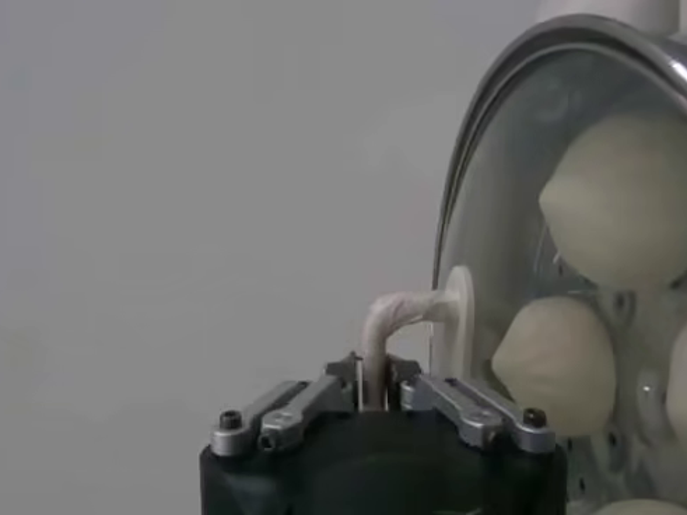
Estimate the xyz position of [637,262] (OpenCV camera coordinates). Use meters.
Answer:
(0.114, 0.002, 0.177)

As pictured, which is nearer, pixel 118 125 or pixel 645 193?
pixel 645 193

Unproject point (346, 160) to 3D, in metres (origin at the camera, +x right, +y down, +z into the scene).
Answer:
(0.003, -0.110, 0.523)

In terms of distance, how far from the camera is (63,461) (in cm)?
49.8

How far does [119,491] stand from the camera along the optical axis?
501mm

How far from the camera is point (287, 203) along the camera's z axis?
1.701 ft

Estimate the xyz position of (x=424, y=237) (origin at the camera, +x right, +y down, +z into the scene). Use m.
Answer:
(0.092, -0.023, 0.523)

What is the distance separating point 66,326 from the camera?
501 mm

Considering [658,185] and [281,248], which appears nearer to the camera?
[658,185]

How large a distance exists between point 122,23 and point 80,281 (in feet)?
0.967

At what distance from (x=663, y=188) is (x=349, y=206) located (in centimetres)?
37.4

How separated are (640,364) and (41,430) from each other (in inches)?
22.21

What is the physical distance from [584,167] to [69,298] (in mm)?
512

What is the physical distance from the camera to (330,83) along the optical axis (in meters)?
0.526

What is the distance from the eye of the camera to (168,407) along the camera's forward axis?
0.506 metres

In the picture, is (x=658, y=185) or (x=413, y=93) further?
(x=413, y=93)

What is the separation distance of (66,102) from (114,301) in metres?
0.227

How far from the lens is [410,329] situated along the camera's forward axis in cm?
52.2

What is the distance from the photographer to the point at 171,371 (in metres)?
0.507

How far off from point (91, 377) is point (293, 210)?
11.28 inches

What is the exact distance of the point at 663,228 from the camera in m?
0.168
